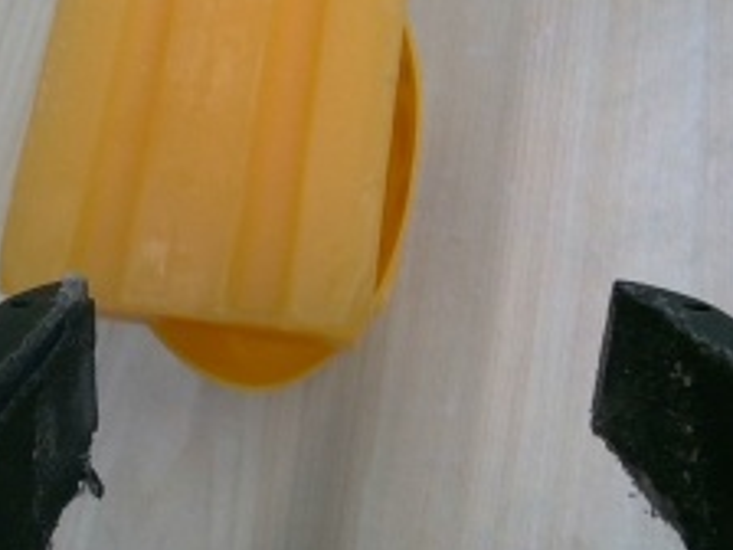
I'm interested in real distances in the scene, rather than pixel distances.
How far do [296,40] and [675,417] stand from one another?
0.091 m

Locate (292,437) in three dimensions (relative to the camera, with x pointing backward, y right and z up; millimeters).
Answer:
(-203, -22, -47)

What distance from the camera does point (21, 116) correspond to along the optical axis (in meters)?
0.225

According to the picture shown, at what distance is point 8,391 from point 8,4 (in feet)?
0.715

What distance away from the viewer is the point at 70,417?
0.270 feet

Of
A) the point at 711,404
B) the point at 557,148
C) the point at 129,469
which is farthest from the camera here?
the point at 557,148

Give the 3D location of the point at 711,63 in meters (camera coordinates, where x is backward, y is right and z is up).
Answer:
(-0.228, 0.103, 0.064)

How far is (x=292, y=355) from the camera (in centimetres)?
14.4

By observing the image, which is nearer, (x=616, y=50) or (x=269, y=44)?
(x=269, y=44)

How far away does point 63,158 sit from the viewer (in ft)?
0.422

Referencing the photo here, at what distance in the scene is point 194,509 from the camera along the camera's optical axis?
0.198 meters

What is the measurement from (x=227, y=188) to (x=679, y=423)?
0.081 m

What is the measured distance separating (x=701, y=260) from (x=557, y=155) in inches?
1.97

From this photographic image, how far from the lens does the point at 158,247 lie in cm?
12.6

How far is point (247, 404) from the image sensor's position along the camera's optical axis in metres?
0.205

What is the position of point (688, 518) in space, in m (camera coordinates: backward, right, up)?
(-0.085, 0.036, -0.028)

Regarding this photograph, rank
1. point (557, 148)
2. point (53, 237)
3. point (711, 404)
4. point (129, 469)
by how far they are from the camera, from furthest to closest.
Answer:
point (557, 148)
point (129, 469)
point (53, 237)
point (711, 404)

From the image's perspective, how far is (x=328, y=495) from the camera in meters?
0.199

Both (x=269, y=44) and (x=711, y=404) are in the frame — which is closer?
(x=711, y=404)

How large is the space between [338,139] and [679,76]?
0.143 metres

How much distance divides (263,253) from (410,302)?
92 mm

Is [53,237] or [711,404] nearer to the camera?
[711,404]

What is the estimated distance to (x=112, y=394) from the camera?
0.673 ft
